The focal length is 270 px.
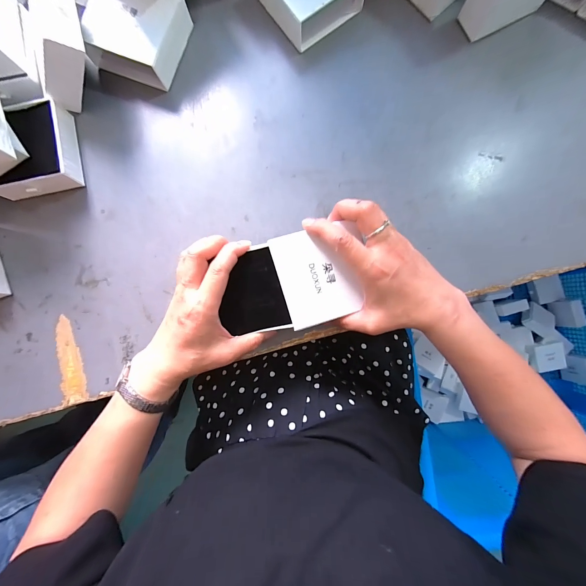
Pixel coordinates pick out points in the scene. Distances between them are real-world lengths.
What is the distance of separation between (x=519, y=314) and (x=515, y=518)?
3.311ft

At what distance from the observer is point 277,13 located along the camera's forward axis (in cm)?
32.3

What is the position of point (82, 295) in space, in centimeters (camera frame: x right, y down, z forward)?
(-24.5, 0.2, 31.7)

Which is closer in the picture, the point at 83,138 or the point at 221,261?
the point at 221,261

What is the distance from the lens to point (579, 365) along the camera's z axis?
0.968 m

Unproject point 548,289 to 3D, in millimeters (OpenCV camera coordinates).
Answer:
(947, -13, 1010)

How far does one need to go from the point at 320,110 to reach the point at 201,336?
29.0cm

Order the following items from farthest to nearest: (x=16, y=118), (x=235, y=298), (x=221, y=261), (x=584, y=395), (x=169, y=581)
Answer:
(x=584, y=395) > (x=16, y=118) > (x=235, y=298) > (x=221, y=261) > (x=169, y=581)

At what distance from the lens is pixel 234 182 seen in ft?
1.061

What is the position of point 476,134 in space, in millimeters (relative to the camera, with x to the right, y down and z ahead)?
(218, -189, 324)

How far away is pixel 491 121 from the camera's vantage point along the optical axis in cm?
32.3

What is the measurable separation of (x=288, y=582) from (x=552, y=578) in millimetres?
168

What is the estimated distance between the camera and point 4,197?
1.023 feet

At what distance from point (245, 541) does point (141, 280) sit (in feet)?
0.876

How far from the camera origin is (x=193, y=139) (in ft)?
1.072

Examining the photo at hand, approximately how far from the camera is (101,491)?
0.243 m

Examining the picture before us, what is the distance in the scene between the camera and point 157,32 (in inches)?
11.59

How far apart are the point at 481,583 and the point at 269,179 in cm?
37.6

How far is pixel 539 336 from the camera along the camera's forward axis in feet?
3.278

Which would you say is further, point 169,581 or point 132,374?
point 132,374

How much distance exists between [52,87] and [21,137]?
63 millimetres

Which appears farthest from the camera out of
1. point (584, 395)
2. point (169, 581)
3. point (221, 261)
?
point (584, 395)

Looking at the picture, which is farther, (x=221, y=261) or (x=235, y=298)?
(x=235, y=298)
